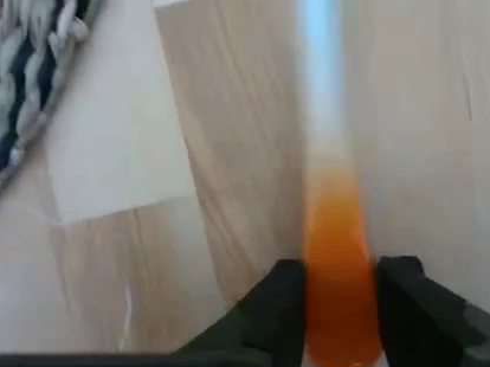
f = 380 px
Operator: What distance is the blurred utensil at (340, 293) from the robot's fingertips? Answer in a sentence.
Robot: From the end effector fingertips to the blurred utensil at (340, 293) it is 18 mm.
